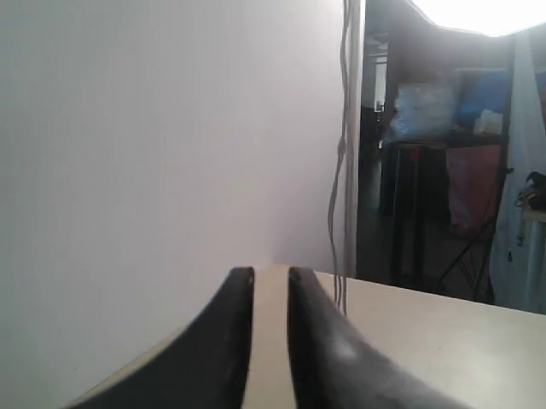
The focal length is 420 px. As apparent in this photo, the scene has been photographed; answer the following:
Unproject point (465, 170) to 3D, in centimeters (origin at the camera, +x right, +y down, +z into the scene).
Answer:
(153.2, -11.5, 334.2)

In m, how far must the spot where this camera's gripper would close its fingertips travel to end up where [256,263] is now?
0.87

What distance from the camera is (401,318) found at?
771 mm

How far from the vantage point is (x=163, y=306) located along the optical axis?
0.71 m

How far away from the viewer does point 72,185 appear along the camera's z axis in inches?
21.21

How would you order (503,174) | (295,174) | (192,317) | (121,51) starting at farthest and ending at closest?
(503,174)
(295,174)
(192,317)
(121,51)

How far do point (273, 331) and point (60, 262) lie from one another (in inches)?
14.57

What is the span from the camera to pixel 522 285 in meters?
1.97

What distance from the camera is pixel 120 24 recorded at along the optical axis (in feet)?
1.89

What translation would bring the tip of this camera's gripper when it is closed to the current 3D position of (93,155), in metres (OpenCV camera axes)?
(-0.238, -0.072, 0.441)

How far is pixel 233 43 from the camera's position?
81.6 centimetres

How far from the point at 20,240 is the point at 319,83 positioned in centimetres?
90.2

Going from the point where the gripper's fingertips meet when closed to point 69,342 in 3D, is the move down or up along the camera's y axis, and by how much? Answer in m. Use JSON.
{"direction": "down", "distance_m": 0.174}

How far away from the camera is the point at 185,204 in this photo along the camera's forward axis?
737 millimetres

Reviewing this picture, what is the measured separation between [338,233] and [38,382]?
3.492 feet

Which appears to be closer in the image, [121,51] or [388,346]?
[121,51]

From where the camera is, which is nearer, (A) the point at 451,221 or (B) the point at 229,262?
(B) the point at 229,262

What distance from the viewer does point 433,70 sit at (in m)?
3.51

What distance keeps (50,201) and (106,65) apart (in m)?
0.19

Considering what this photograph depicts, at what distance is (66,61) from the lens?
1.673 feet

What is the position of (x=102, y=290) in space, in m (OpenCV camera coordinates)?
(-0.238, 0.149, 0.598)

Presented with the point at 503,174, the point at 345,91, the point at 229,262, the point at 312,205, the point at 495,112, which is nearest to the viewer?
the point at 229,262

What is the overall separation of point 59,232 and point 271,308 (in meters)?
0.43

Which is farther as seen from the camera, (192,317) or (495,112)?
(495,112)

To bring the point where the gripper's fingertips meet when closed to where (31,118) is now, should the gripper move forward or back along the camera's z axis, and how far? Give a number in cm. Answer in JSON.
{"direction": "forward", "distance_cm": 36.0}

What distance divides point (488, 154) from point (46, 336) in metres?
3.30

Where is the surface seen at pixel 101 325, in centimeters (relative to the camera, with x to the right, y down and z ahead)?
(-24.1, 20.0, 60.2)
